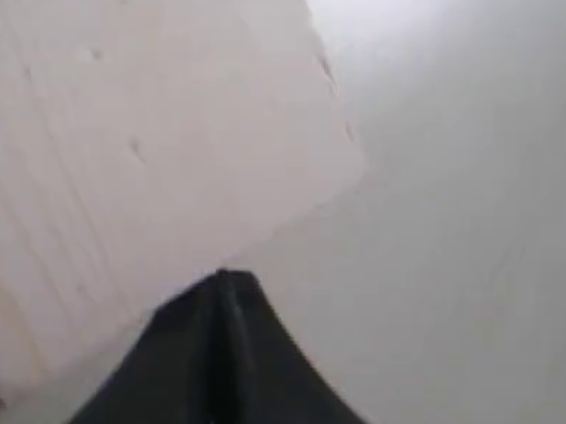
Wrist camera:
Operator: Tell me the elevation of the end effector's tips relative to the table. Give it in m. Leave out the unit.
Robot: 0.066
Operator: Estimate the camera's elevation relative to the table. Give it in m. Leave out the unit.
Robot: 0.164
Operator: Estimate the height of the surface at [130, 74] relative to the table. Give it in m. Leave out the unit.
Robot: 0.078
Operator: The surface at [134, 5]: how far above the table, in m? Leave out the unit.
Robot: 0.078
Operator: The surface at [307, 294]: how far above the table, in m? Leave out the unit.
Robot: 0.000
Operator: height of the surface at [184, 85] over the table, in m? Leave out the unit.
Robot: 0.077
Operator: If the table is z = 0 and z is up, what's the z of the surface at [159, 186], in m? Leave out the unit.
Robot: 0.078
